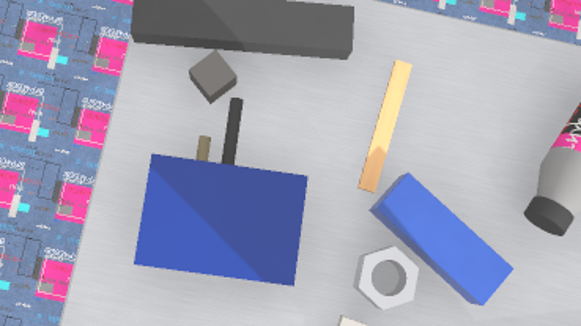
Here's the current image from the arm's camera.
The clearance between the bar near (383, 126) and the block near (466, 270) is 0.005 meters.
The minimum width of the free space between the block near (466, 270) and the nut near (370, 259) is 0.010 meters.
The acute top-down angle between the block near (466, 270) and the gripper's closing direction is 44 deg.
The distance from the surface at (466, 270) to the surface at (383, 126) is 0.117 meters.
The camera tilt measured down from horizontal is 80 deg.
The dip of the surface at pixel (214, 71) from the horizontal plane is 0 deg.
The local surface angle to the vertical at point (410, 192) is 90 deg.
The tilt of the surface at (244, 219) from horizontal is 0 deg.
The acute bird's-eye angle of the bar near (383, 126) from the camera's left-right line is 73 deg.
